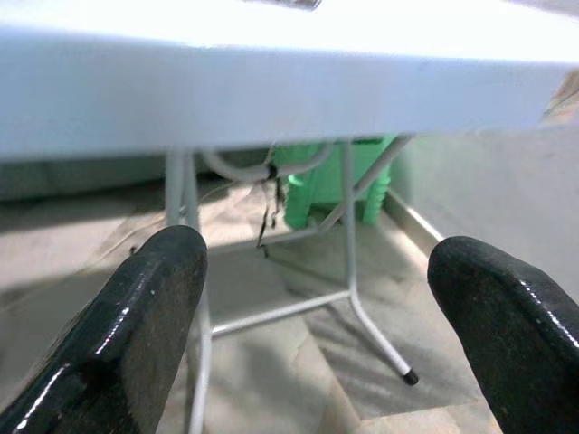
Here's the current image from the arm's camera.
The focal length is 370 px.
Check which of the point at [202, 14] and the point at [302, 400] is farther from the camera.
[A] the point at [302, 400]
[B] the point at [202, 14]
A
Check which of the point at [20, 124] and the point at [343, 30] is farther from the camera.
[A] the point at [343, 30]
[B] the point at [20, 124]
A
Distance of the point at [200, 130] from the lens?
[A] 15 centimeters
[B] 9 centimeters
A
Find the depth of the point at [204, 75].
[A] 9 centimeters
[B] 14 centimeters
B
